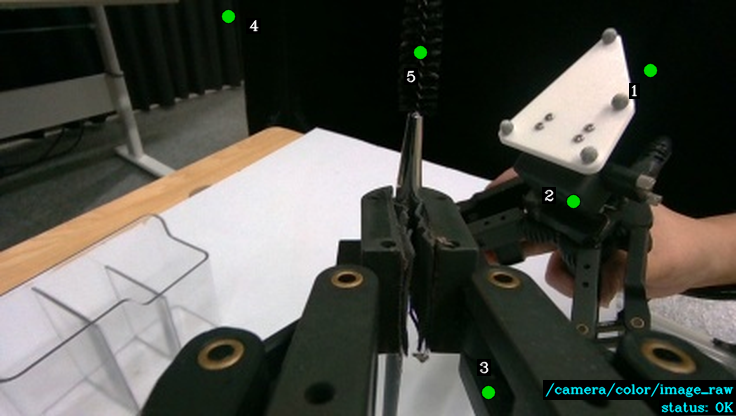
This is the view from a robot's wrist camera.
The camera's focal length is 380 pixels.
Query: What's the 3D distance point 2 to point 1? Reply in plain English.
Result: roughly 27.9in
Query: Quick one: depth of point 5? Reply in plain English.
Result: That's 3.8in.
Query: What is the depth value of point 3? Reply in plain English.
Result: About 2.8in from the camera.
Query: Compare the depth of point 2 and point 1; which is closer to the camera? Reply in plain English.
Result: Should be point 2.
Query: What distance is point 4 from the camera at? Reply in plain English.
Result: Its depth is about 94.0in.
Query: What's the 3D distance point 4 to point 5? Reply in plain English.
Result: It's about 107.6in.
